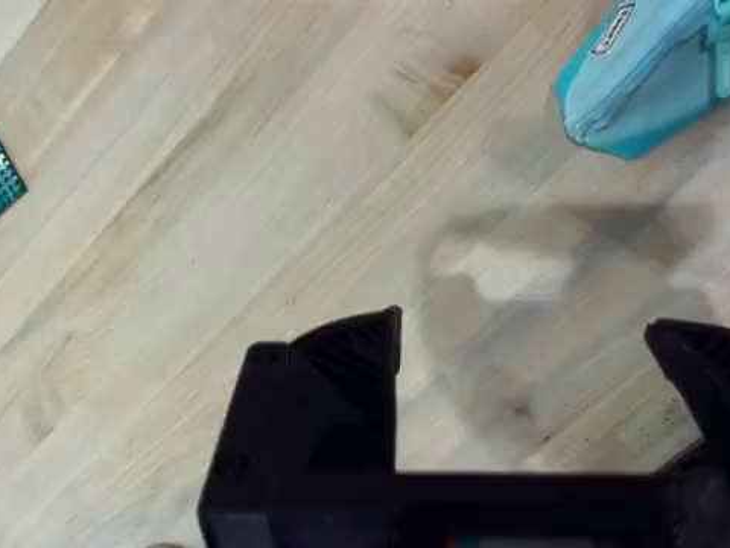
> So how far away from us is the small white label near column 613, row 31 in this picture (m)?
About 0.326 metres.
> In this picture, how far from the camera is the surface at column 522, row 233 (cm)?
Approximately 38.8 centimetres.
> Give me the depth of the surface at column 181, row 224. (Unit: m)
Its depth is about 0.475 metres.
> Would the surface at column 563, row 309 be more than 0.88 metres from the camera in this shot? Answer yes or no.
No.
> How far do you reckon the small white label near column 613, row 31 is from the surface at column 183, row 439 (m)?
Best guess: 0.449 metres.
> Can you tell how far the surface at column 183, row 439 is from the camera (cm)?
Close to 48.6 centimetres.
